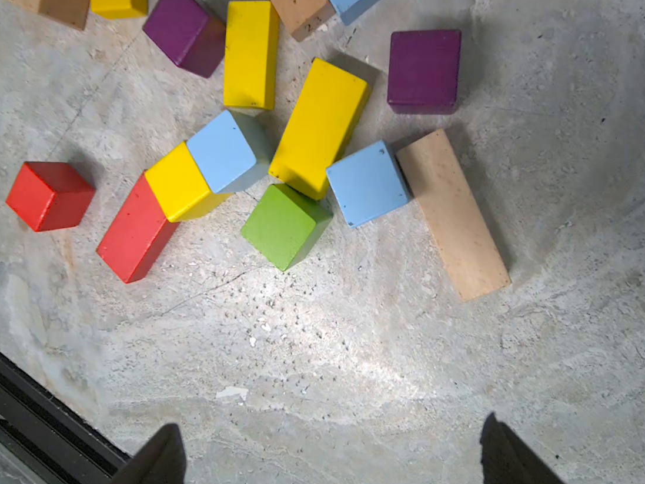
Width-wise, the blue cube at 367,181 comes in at 0.030 meters.
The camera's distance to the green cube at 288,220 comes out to 0.192 meters.
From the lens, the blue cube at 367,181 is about 0.181 meters away.
